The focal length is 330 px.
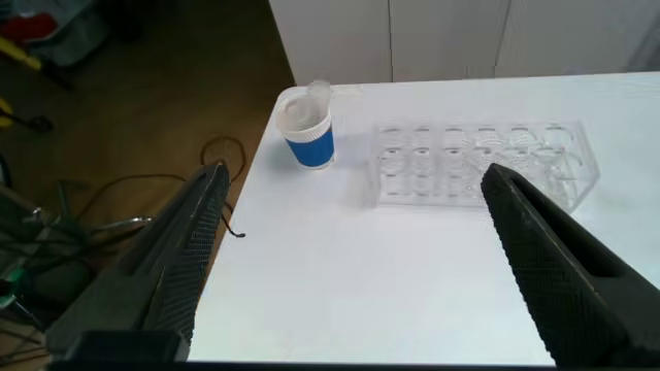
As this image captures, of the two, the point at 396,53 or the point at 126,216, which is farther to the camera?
the point at 126,216

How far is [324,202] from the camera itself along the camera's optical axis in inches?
18.49

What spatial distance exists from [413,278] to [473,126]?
10.04 inches

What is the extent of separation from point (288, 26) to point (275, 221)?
907mm

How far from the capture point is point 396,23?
1.201 metres

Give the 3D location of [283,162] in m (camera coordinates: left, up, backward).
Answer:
(0.065, 0.035, -0.530)

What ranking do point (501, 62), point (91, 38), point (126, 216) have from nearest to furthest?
1. point (501, 62)
2. point (126, 216)
3. point (91, 38)

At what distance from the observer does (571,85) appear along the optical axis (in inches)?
19.74

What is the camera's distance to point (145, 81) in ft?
7.297

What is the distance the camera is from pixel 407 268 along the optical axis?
0.391 metres

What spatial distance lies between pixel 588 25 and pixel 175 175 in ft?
5.580

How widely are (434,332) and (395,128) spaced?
30.1 centimetres

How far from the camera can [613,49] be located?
0.924 meters

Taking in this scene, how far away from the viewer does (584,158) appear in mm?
348

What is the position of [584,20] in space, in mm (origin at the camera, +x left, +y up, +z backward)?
(-742, 469, -942)

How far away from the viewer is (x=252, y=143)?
5.503ft

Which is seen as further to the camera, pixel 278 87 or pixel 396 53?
pixel 278 87

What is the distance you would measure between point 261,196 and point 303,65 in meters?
0.902

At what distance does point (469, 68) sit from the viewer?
130.2 cm

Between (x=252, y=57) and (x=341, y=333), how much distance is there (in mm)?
2071

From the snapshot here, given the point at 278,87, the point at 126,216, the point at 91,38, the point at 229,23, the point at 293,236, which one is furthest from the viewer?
the point at 91,38

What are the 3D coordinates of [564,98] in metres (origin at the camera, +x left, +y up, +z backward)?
(-0.357, 0.128, -0.490)

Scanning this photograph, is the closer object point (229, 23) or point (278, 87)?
point (278, 87)
